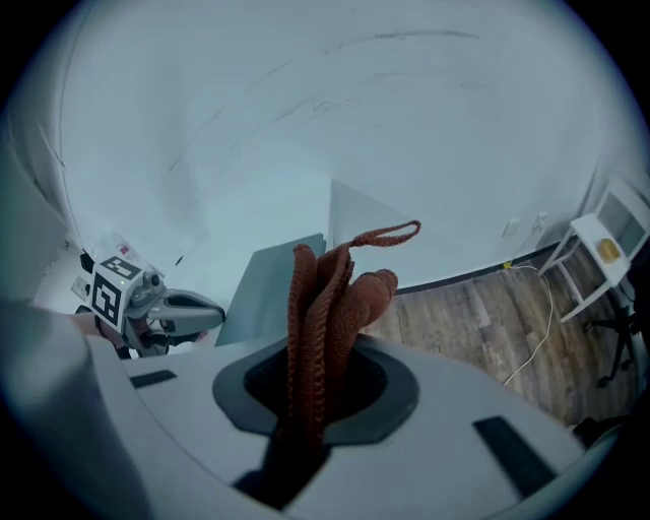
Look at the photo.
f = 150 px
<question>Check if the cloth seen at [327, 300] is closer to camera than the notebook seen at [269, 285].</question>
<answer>yes</answer>
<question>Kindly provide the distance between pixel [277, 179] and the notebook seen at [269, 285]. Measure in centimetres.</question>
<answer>35.5 cm</answer>
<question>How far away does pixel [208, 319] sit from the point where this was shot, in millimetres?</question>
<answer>170 mm</answer>
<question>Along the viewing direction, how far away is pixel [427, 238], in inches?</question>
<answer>21.6 in</answer>
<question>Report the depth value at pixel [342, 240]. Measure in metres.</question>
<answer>0.589 m</answer>
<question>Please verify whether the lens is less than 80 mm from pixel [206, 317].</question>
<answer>no</answer>
